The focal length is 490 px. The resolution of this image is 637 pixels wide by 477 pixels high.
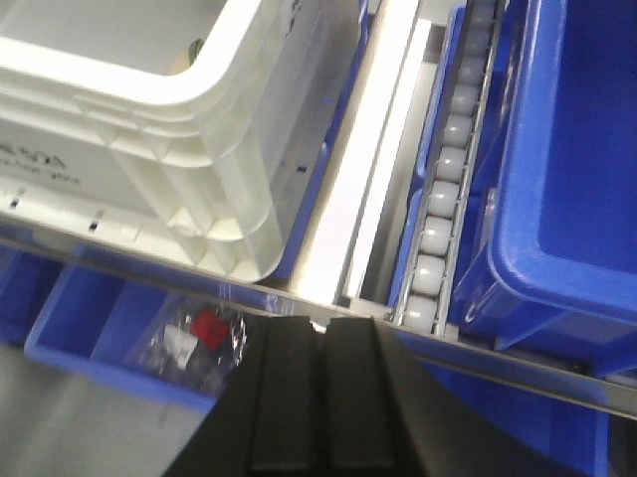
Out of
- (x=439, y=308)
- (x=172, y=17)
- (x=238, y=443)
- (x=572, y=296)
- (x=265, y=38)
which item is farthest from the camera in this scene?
(x=172, y=17)

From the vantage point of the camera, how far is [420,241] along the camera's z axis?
1.252 ft

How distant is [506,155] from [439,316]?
0.548 ft

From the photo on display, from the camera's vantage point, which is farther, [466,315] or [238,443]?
[466,315]

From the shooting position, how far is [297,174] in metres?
0.397

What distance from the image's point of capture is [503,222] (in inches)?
7.23

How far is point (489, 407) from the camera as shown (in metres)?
0.782

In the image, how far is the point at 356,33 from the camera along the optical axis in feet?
1.465

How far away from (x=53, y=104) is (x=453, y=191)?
0.954ft

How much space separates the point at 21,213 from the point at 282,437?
0.397 metres

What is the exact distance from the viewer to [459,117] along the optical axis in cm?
43.4

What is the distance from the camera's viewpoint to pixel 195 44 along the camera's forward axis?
386 millimetres

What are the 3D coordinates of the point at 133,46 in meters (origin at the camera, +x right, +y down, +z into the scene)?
(-0.183, -0.175, 0.490)

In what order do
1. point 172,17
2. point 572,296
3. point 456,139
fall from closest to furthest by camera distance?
point 572,296 < point 456,139 < point 172,17

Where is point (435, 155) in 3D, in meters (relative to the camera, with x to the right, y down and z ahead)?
(0.098, -0.057, 0.417)

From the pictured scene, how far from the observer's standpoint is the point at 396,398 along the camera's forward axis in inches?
3.07

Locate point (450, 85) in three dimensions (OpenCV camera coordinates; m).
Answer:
(0.121, -0.126, 0.455)

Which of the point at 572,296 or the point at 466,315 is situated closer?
the point at 572,296

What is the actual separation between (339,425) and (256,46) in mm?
171

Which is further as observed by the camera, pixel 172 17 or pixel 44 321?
pixel 44 321

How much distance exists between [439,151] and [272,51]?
0.226 meters

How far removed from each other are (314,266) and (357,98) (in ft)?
0.521

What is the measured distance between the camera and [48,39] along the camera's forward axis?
49.1 cm
